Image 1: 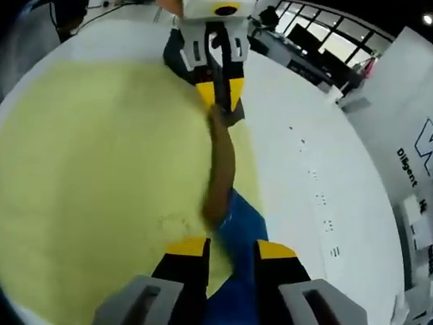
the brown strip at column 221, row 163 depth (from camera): 16.5cm
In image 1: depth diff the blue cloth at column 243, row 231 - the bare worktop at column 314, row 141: -17.6cm
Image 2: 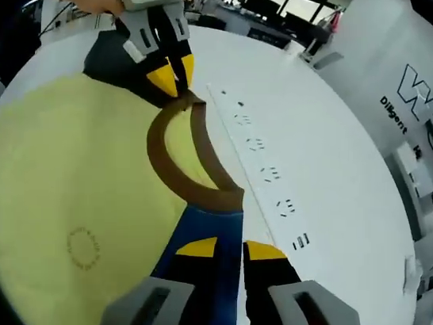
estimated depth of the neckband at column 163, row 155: 15.1cm
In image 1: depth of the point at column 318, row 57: 206.1cm
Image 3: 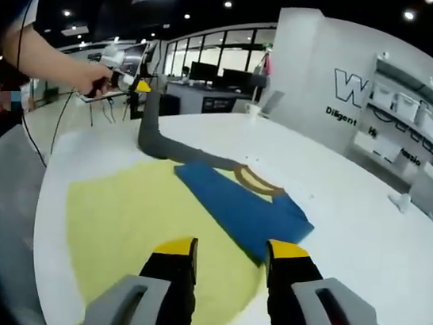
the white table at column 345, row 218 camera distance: 30.9cm
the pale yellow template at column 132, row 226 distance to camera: 23.4cm
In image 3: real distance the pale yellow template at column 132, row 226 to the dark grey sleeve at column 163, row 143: 31.2cm
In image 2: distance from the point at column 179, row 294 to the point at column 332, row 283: 18.8cm
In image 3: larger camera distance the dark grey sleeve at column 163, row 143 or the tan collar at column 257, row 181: the dark grey sleeve
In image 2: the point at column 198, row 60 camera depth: 28.9cm
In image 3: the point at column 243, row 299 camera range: 15.7cm
